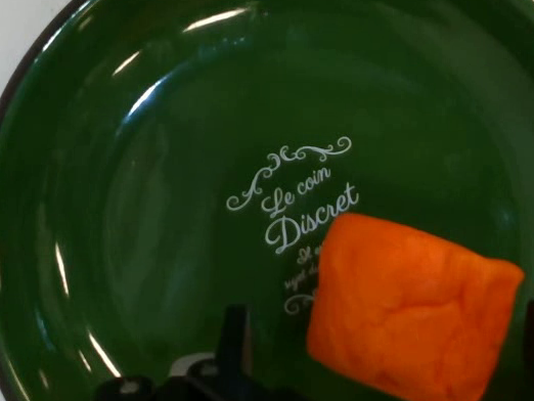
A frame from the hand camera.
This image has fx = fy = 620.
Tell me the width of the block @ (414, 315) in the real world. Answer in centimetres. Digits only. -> 5.6
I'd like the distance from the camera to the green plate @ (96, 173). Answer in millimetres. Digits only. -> 231
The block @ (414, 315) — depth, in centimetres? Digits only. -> 17.3
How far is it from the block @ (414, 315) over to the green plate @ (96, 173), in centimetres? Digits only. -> 12.8
